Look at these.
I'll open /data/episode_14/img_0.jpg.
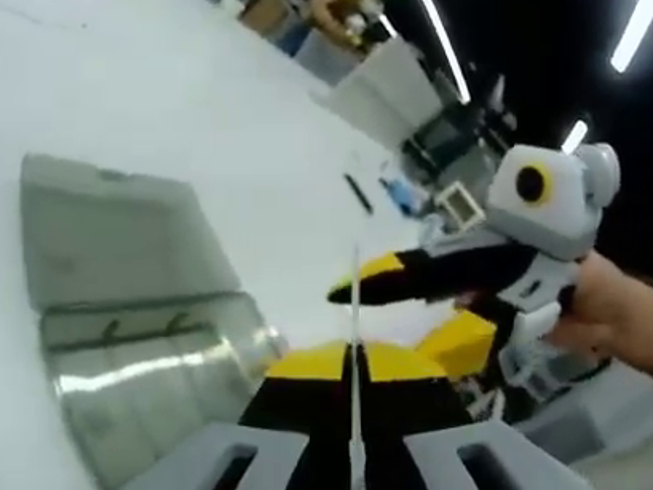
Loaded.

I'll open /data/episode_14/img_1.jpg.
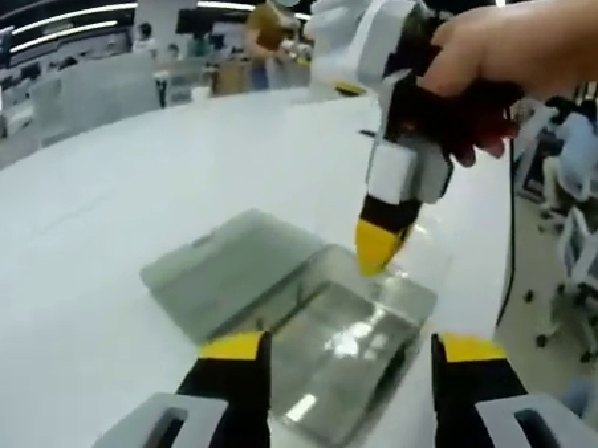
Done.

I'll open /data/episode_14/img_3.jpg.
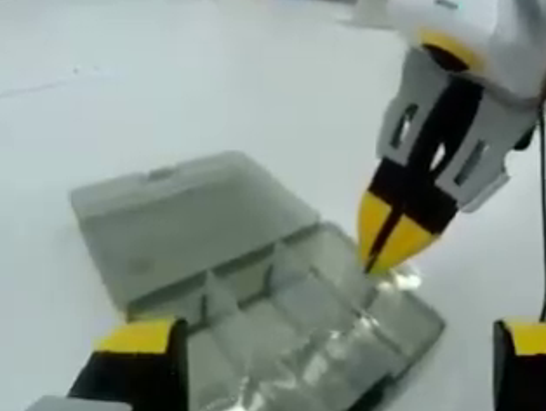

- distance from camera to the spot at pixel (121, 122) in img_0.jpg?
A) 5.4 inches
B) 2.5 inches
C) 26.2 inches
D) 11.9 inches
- D
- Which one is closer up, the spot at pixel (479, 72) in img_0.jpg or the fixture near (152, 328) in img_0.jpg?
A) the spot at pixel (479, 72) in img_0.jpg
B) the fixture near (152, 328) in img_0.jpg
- B
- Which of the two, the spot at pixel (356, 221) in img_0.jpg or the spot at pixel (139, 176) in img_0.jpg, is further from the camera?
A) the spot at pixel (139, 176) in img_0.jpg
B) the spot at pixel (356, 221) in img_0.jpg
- B
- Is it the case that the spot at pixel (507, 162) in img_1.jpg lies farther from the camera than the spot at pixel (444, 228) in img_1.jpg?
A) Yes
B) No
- A
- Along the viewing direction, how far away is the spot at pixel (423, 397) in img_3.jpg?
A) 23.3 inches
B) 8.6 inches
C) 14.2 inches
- B
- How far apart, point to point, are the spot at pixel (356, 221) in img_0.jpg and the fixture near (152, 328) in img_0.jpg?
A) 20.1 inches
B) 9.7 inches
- A
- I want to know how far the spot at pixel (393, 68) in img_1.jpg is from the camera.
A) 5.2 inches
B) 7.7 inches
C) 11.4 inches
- A
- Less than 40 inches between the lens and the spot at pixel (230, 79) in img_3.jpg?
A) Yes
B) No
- A
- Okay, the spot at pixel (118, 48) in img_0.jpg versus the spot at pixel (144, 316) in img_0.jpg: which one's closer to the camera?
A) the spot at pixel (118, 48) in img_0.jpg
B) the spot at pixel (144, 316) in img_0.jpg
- B
